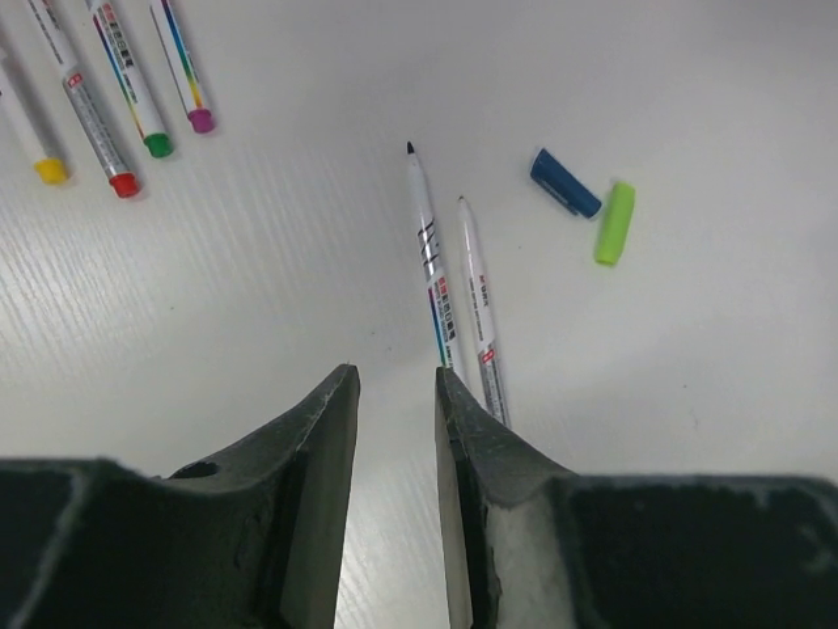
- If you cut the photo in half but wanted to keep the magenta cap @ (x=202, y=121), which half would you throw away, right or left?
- Right
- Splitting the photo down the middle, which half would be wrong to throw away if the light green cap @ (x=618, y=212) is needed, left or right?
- Right
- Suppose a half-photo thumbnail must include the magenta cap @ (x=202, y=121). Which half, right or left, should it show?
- Left
